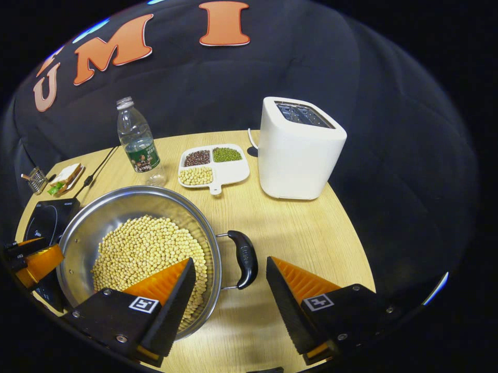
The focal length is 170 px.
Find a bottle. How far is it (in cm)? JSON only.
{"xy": [136, 140], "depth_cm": 24.8}
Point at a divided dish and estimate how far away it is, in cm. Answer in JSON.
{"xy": [214, 166], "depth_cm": 35.9}
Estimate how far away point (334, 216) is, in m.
0.262
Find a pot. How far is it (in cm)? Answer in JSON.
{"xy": [139, 248], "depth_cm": 21.7}
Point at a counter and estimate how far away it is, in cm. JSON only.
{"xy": [300, 233], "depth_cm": 24.4}
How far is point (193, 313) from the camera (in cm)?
14.1
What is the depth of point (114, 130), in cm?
51.2
